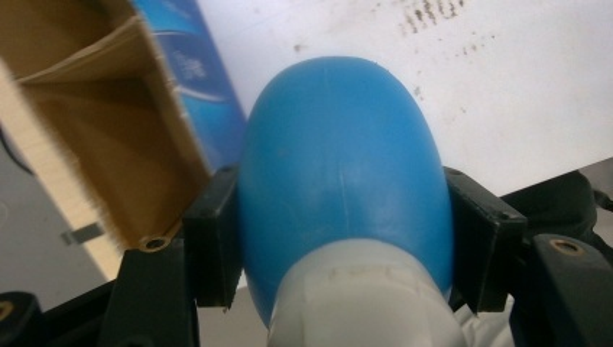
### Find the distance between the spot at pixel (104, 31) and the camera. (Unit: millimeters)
327mm

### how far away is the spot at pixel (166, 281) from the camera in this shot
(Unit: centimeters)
6.1cm

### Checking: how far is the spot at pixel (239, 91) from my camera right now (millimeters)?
363mm

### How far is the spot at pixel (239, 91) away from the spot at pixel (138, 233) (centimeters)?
18.8cm

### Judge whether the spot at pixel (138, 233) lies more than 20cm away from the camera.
Yes

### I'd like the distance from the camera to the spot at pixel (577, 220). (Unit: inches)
19.0in

